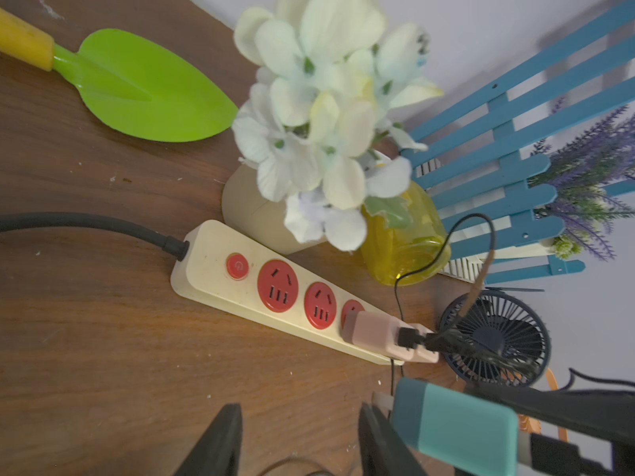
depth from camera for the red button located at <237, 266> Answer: 18.3 centimetres.
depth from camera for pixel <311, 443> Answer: 22.6 centimetres.
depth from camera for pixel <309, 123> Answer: 12.8 centimetres.
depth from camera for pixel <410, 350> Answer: 22.4 centimetres.
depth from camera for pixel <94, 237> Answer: 15.8 centimetres.
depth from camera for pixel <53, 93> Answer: 16.5 centimetres.
